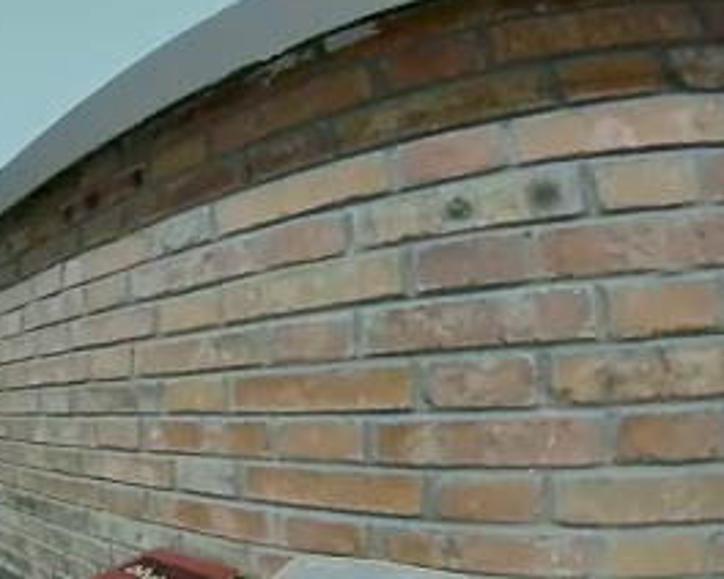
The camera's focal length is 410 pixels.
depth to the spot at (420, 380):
414 millimeters
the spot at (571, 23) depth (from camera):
399 millimeters
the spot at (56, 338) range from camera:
608 millimeters
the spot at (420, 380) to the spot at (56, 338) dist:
633 millimeters
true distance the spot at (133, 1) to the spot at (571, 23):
479 millimeters
